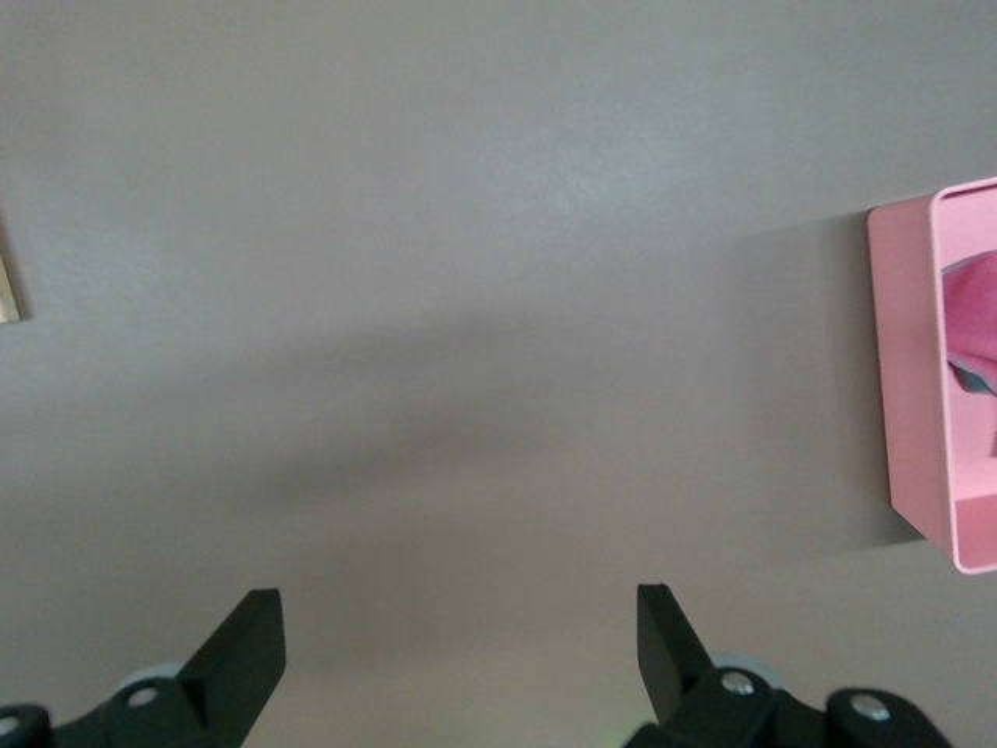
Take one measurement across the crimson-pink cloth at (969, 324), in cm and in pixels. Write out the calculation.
Physical size ≈ 12.5 cm
Edge pixels: (969, 257), (969, 390)
Size in pixels = 390 − 257 = 133 px
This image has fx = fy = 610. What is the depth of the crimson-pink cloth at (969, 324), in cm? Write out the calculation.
Distance from the camera = focal length × physical size / size in pixels = 610 × 12.5 / 133 = 57.3 cm
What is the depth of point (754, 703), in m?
0.099
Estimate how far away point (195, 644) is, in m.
0.644
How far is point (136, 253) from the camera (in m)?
0.561
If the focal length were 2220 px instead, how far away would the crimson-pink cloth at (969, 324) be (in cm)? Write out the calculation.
Distance from the camera = focal length × physical size / size in pixels = 2220 × 12.5 / 133 = 208.6 cm
